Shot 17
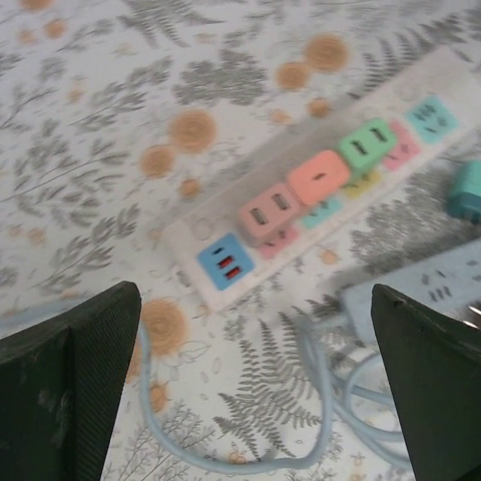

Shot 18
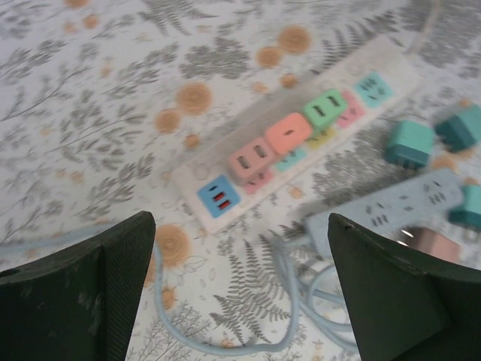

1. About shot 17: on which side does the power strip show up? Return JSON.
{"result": "right"}
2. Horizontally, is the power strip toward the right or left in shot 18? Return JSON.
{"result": "right"}
